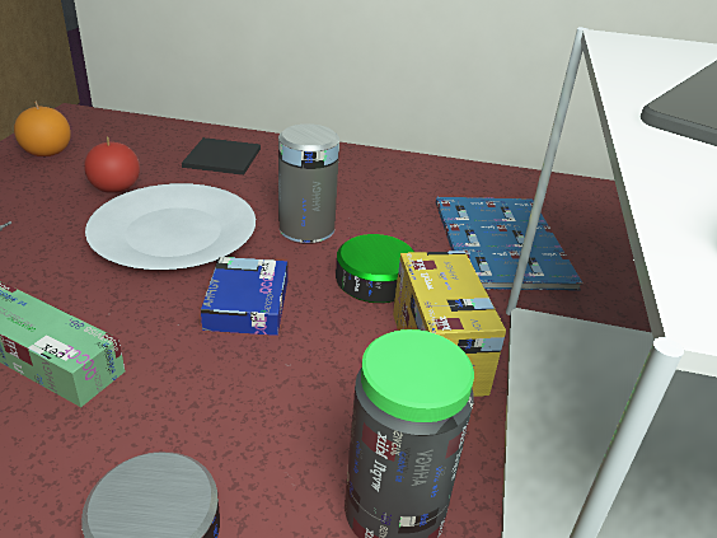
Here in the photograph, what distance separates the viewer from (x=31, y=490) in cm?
45.3

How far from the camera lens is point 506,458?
0.497 meters

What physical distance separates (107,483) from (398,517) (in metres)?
0.191

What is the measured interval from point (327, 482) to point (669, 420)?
0.290 meters

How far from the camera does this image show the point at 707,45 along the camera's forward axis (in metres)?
0.481

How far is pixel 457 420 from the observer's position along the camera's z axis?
36.8 cm

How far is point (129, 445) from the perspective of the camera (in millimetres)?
491

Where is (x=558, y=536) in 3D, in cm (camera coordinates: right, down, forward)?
(13.7, 18.3, 44.6)

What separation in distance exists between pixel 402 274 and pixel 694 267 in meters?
0.375

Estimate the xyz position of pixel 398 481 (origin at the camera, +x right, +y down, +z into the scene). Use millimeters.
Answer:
(24, 126, 385)

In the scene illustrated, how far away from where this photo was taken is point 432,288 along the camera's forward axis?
1.829ft

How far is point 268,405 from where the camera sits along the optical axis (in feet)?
1.754

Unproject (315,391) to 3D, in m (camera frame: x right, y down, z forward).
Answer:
(-0.036, 0.104, 0.551)

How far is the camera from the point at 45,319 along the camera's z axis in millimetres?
542

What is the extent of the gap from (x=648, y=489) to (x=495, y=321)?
6.48 inches

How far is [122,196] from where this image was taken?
76.9 cm
